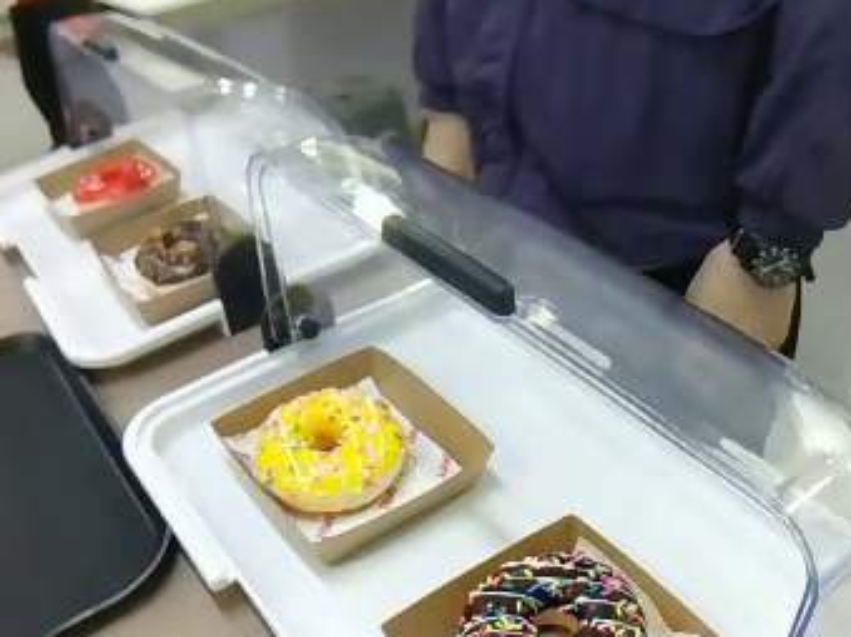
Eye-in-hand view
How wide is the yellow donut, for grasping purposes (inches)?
The width across the yellow donut works out to 3.7 inches.

